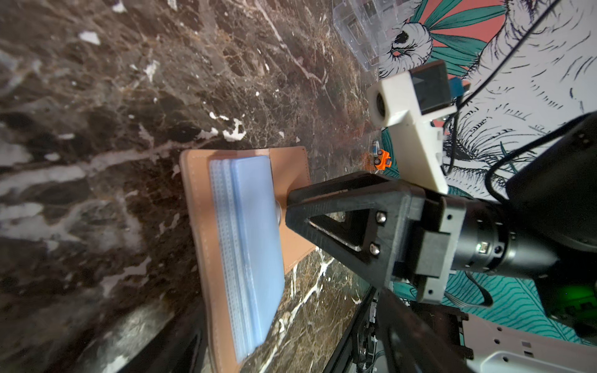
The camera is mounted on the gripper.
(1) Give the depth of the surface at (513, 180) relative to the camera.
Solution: Depth: 15.1 cm.
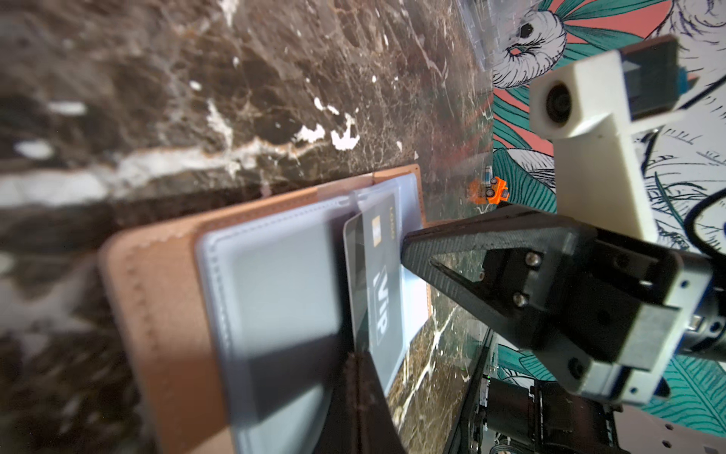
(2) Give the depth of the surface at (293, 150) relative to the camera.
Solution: Depth: 8.7 cm.
